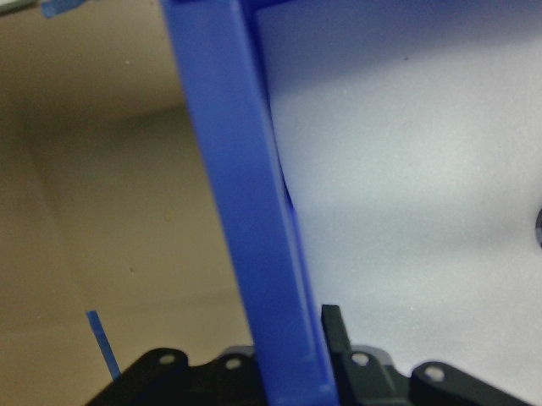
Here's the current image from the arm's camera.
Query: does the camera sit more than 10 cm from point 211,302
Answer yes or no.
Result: Yes.
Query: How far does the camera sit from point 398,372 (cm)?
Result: 11.0 cm.
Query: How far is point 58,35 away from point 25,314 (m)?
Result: That's roughly 0.232 m.
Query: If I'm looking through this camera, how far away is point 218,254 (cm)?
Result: 31.5 cm or so.
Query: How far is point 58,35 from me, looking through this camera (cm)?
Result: Looks like 27.9 cm.
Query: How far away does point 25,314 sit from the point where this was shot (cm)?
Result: Looks like 33.8 cm.
